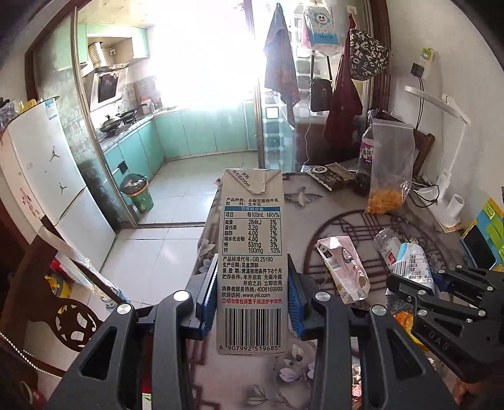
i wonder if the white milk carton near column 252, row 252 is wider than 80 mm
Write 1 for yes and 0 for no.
0
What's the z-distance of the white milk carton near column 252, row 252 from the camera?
Estimated at 10.0 cm.
